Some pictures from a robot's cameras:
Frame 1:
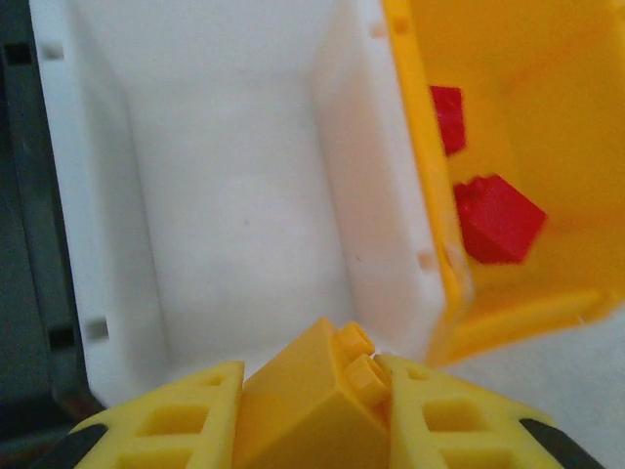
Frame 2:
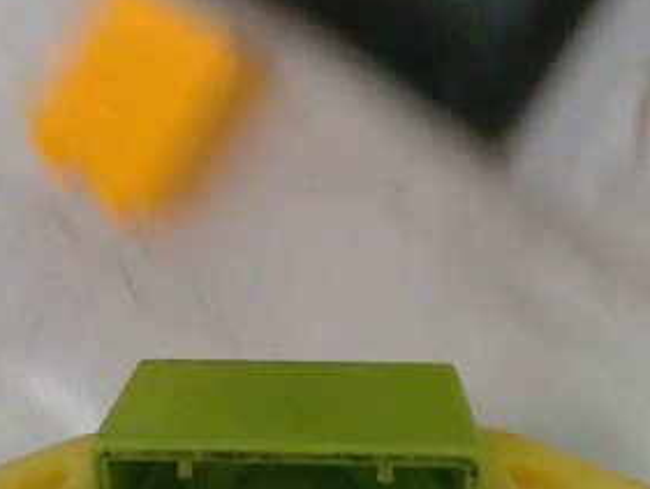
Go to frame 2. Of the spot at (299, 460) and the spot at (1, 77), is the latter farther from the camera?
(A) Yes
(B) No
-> A
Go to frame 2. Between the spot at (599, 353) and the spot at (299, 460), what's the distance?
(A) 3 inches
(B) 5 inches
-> B
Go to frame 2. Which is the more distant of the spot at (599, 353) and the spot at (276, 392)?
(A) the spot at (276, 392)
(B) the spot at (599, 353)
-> B
